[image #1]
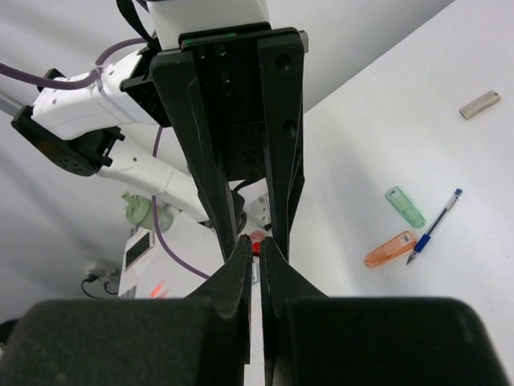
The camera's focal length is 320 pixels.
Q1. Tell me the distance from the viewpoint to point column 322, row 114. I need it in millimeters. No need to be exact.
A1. About 760 millimetres from the camera.

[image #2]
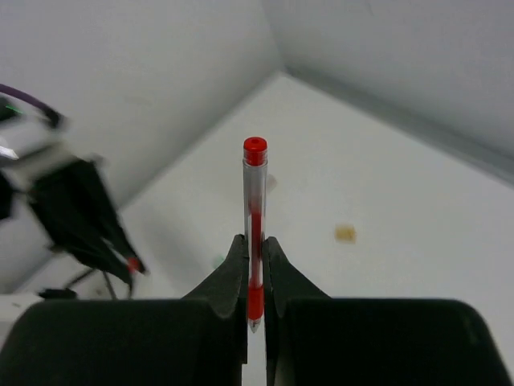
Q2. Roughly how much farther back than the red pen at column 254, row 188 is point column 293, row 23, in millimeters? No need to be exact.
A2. Something like 709 millimetres.

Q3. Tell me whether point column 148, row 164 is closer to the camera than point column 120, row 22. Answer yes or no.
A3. no

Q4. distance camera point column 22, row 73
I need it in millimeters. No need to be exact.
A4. Roughly 651 millimetres.

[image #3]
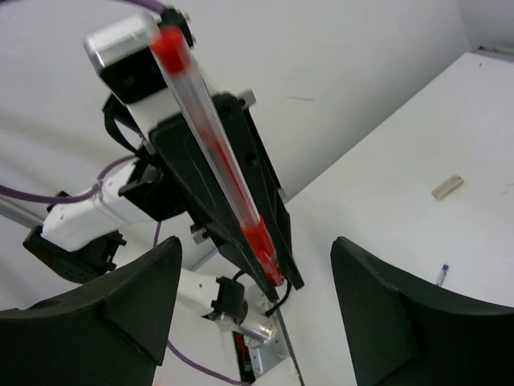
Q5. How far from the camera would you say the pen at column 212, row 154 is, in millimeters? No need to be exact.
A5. Maybe 100 millimetres.

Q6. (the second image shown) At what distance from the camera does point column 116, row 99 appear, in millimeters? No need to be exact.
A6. Close to 787 millimetres.

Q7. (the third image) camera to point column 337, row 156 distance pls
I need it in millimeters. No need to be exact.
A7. Depth: 942 millimetres.

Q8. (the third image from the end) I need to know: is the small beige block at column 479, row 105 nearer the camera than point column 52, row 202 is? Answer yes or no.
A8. yes

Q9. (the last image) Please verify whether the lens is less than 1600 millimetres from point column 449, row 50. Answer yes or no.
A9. yes

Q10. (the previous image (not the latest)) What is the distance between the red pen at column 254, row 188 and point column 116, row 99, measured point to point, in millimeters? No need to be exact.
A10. Looks like 797 millimetres.

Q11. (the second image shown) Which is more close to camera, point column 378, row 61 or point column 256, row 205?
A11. Point column 256, row 205 is nearer.

